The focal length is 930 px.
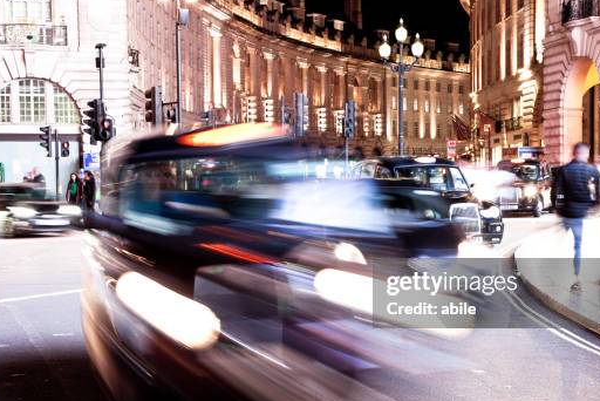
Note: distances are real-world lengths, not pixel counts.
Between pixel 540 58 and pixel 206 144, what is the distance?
46.1m

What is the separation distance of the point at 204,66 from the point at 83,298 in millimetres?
60235

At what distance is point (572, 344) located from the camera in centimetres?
898

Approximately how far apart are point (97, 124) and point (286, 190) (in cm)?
2234

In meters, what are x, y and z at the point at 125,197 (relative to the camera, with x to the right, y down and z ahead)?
(-1.38, -0.02, 7.41)

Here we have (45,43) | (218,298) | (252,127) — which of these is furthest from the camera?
(45,43)

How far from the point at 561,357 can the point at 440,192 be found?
296 inches

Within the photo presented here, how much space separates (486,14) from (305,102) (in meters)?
39.4

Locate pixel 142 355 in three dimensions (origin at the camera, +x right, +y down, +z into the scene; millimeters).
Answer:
(-1079, 1063, 6398)

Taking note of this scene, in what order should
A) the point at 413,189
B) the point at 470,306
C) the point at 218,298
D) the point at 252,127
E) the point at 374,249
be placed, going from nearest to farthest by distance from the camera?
the point at 218,298 → the point at 252,127 → the point at 374,249 → the point at 470,306 → the point at 413,189

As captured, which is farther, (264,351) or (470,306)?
(470,306)

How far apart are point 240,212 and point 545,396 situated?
2615mm

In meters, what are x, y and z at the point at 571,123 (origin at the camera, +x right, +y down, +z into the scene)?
(12.35, -3.49, 42.51)

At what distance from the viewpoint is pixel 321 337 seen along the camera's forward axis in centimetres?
658

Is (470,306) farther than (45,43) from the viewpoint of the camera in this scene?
No

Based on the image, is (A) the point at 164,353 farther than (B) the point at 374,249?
No

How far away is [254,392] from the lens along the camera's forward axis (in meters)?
6.57

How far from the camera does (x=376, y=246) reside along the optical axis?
968cm

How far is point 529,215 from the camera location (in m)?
33.8

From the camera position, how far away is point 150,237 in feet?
21.4

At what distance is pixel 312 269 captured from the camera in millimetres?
6521

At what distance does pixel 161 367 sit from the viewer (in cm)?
636

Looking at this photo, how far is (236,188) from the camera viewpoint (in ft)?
23.8
